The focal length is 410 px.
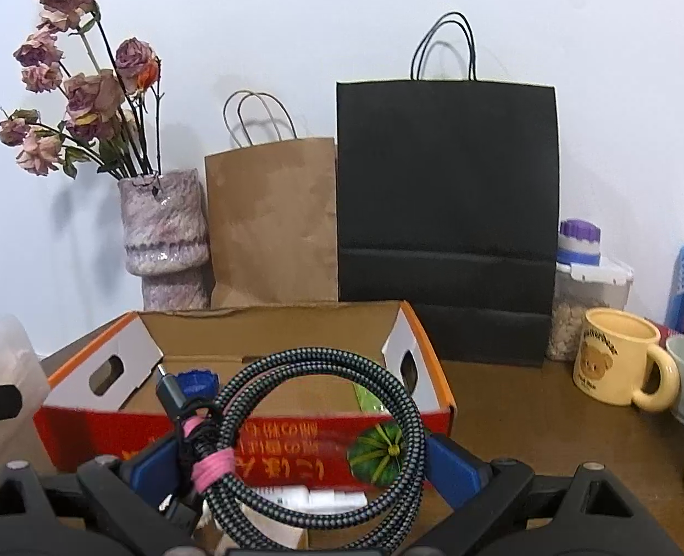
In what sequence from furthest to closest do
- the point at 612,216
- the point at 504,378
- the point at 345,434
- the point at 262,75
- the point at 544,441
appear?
the point at 262,75, the point at 612,216, the point at 504,378, the point at 544,441, the point at 345,434

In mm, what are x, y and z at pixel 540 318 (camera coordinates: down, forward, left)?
(40, 435, -232)

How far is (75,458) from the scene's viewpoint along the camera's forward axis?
257mm

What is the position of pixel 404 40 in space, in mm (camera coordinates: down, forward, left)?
(-337, 502, -92)

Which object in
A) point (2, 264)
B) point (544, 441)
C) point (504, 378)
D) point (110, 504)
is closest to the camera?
point (110, 504)

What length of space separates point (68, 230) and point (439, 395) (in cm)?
82.2

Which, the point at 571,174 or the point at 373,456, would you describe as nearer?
the point at 373,456

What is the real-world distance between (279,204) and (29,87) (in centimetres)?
46.9

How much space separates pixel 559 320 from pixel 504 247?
117mm

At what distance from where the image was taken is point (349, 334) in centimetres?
47.0

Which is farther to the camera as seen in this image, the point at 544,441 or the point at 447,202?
the point at 447,202

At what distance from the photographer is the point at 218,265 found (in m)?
0.602

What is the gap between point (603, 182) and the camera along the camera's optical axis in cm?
48.3

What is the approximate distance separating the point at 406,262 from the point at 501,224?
0.119 m

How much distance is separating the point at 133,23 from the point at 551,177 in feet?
2.375

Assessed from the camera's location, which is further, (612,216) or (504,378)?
(612,216)

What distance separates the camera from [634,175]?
46.5cm

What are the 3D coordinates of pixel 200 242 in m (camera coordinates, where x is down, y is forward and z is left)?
(-0.057, 0.581, 0.208)

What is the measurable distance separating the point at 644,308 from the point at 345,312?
1.531 ft

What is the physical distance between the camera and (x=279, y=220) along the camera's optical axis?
54.1 cm

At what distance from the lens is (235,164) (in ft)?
1.831

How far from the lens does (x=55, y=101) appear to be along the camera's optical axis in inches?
26.05

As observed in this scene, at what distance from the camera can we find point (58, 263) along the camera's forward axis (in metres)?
0.763
